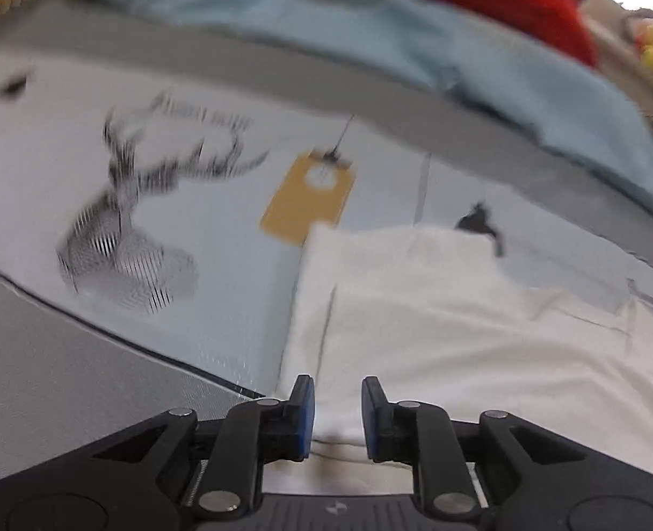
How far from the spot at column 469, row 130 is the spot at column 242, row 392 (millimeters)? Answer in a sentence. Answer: The distance from the spot at column 242, row 392 to the spot at column 469, row 130 is 446 mm.
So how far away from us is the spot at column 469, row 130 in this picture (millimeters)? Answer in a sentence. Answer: The distance between the lens and the spot at column 469, row 130 is 504 mm.
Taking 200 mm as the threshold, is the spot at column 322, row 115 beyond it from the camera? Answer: Yes
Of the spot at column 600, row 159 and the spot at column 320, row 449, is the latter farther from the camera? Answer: No
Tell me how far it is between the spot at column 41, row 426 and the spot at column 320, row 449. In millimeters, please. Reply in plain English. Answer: Straight-line distance, the spot at column 41, row 426 to the spot at column 320, row 449: 190 mm.
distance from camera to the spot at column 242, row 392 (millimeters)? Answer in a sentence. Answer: The estimated depth of the spot at column 242, row 392 from the camera is 250 mm.
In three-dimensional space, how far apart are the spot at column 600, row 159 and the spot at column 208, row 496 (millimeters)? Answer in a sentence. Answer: Going straight from the spot at column 600, row 159 to the spot at column 208, row 496 covers 684 mm.
